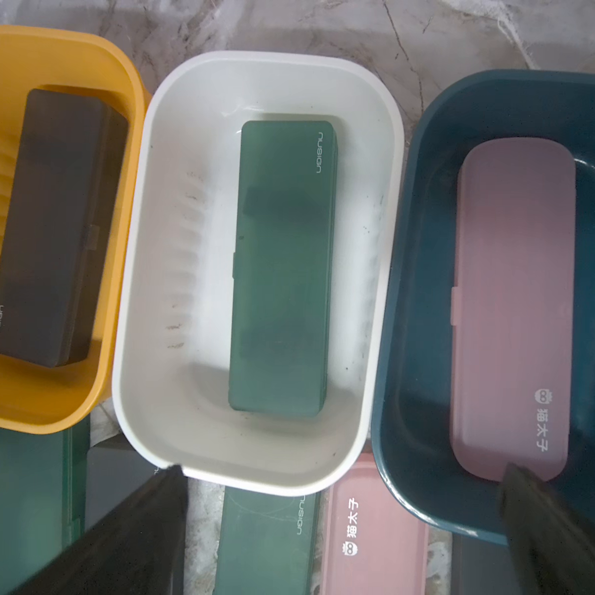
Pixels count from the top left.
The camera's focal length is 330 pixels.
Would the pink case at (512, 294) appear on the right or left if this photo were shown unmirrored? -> right
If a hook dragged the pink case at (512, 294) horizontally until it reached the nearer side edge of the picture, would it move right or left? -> right
